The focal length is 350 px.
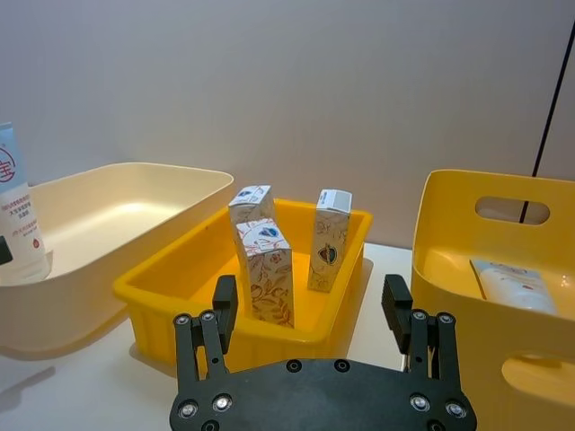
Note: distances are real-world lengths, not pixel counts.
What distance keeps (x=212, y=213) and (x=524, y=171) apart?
0.389 m

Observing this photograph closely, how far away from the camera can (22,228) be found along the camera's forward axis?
1.260 feet

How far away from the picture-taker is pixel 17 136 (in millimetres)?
720

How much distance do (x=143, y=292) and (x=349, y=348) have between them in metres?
0.189

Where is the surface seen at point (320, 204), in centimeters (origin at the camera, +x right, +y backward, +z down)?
(3.2, -36.3, -1.2)

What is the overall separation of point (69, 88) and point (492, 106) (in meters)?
0.666

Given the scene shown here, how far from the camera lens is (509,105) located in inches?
15.63

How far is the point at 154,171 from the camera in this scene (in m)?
0.605

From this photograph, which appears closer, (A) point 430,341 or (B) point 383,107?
(A) point 430,341

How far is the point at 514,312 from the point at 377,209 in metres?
0.321

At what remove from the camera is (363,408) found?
10.7 centimetres

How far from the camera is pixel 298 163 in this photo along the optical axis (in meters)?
0.515

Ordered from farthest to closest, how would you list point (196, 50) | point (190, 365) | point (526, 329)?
point (196, 50), point (526, 329), point (190, 365)

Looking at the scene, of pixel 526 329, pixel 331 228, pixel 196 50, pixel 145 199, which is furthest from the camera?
pixel 145 199

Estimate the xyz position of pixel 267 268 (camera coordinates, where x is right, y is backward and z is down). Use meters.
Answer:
(-0.017, -0.277, 0.041)

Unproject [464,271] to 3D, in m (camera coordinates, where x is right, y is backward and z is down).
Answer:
(0.221, -0.442, 0.071)

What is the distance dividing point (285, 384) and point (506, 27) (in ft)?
1.413

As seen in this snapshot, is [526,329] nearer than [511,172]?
Yes

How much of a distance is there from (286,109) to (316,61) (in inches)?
2.93

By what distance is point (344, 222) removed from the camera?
1.157ft

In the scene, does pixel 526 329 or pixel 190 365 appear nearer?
pixel 190 365

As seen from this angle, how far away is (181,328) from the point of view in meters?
0.144

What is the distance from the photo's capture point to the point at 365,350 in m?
0.324
